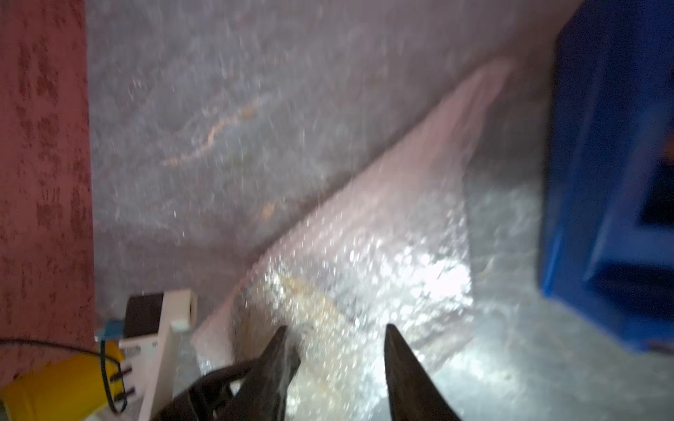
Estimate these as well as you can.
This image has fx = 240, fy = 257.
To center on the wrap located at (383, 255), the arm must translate right.
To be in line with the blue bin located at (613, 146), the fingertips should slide 11.1 centimeters right.
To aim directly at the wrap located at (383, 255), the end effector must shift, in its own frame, down.
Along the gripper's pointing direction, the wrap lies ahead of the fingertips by 9.7 centimeters.
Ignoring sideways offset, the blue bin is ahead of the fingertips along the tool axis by 3.2 centimeters.
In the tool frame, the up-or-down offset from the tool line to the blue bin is 6.6 centimeters up.
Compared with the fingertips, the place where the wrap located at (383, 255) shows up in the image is higher.
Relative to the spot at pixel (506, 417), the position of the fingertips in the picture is higher.
